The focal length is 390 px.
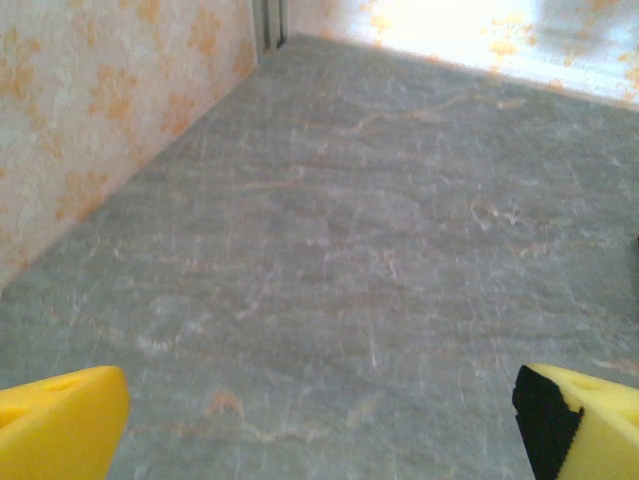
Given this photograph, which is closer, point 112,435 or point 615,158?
point 112,435

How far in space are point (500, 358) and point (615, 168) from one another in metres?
0.235

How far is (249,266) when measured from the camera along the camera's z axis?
272 mm

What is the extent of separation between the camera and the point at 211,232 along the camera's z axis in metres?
0.290

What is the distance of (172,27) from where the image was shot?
1.236 feet

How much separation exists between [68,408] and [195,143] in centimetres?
31.1

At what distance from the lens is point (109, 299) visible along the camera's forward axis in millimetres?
253

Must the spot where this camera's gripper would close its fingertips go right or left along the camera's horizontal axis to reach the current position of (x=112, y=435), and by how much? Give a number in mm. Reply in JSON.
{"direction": "left", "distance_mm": 48}

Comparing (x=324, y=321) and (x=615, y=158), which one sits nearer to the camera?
(x=324, y=321)

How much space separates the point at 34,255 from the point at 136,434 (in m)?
0.194

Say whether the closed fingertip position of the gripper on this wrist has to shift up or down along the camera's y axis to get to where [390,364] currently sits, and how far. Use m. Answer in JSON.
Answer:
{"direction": "down", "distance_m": 0.037}

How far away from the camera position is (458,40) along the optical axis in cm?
44.8

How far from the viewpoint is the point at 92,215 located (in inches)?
11.76

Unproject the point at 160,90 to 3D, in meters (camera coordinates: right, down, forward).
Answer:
(-0.154, -0.150, 0.389)

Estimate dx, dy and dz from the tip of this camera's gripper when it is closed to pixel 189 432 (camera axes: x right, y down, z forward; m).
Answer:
(-0.067, 0.065, 0.111)

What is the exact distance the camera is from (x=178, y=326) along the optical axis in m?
0.242

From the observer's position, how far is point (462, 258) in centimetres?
27.8

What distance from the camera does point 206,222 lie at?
0.296 metres

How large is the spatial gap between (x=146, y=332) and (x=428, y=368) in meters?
0.171

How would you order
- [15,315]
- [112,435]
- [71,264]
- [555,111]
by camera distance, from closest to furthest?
[112,435] < [15,315] < [71,264] < [555,111]

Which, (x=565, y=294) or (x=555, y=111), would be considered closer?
(x=565, y=294)

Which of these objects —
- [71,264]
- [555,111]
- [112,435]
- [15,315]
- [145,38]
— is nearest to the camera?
[112,435]

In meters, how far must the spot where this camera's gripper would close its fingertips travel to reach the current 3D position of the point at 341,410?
0.132

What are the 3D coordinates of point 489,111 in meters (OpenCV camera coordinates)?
(0.179, -0.132, 0.398)

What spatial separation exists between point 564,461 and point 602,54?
0.475 metres

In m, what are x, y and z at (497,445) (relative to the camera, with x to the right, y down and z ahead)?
(0.095, 0.106, 0.202)

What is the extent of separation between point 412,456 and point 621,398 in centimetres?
15.0
